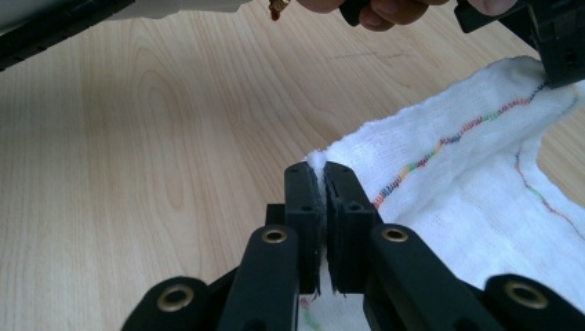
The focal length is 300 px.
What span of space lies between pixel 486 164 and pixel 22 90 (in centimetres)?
33.5

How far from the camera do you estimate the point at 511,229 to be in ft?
0.687

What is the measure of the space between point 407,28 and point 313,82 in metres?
0.175

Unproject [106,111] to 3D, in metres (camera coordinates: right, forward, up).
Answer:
(-0.126, 0.204, 0.038)

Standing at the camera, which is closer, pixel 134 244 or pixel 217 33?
pixel 134 244

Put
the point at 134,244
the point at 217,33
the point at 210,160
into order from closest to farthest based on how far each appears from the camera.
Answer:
the point at 134,244 < the point at 210,160 < the point at 217,33

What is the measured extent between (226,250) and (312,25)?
0.832ft

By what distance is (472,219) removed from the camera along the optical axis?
208 millimetres

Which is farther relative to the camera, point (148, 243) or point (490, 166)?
point (490, 166)

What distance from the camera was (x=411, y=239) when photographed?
0.069 metres

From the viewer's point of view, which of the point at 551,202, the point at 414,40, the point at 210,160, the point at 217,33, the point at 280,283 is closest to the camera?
the point at 280,283

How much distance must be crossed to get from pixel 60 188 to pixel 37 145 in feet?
0.118

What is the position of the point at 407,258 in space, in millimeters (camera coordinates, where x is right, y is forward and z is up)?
(24, 63, -19)

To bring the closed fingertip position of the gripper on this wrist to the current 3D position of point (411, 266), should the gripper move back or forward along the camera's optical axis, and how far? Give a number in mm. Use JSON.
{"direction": "back", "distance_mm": 52}

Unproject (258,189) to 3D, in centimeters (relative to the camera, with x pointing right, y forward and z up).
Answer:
(-2.1, 19.1, -1.5)

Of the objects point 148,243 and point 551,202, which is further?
point 551,202

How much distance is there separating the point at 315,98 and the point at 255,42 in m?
0.085

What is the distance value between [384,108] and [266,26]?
0.143m

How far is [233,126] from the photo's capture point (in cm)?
21.7

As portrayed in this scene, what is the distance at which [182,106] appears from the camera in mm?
218

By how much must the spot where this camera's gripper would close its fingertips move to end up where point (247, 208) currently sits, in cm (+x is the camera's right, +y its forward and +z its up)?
(-3.5, 7.0, -1.8)

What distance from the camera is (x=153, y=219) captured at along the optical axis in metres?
0.167

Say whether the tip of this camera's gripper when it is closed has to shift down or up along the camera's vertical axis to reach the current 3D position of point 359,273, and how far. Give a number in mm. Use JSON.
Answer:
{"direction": "down", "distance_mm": 20}

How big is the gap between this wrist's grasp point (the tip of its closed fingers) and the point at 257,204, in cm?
8.0

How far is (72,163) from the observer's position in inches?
6.96

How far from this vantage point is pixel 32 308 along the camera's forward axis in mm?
134

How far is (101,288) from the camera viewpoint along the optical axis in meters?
0.143
